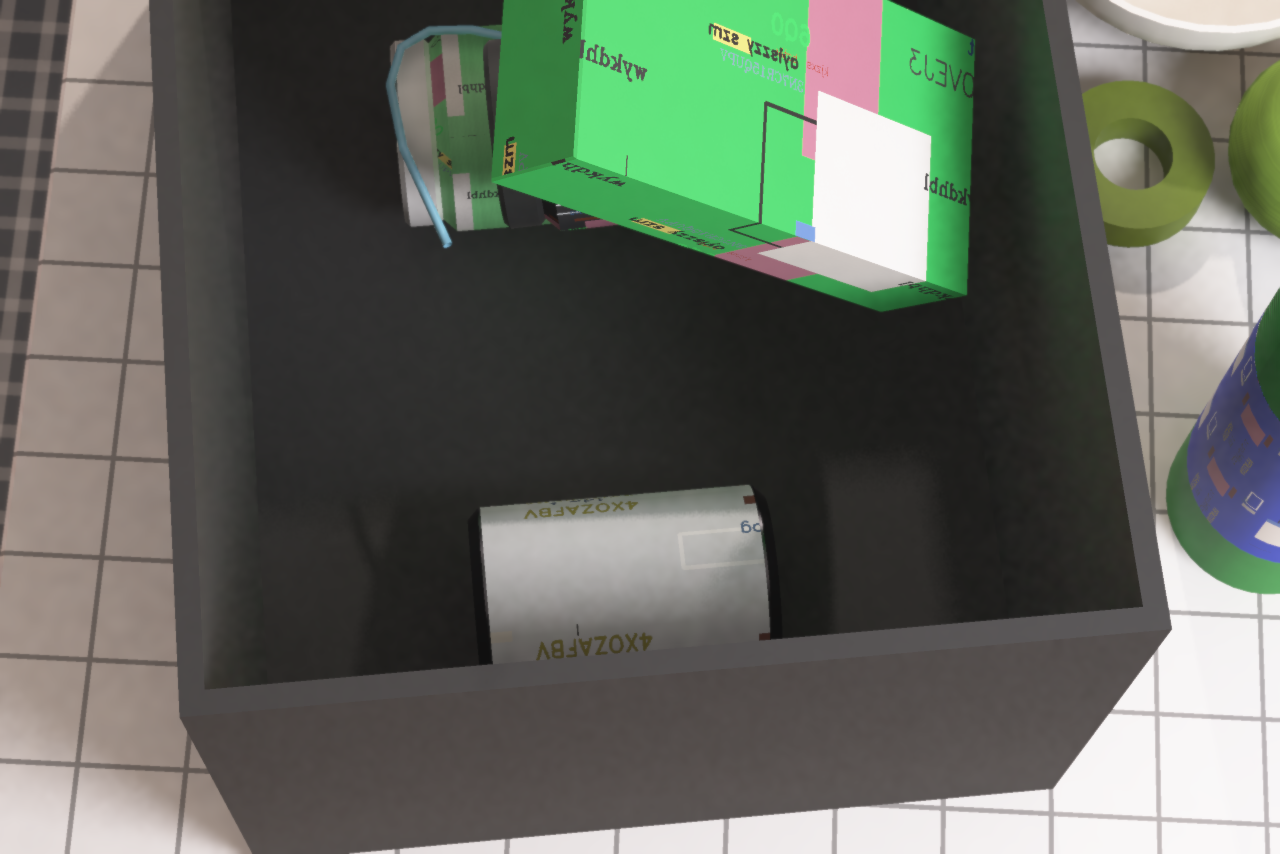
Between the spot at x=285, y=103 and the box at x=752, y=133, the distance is 12.6 in.
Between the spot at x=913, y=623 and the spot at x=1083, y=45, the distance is 10.4 in.
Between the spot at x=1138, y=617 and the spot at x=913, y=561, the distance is 9.3 in.
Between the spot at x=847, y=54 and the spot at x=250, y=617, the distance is 11.7 in.
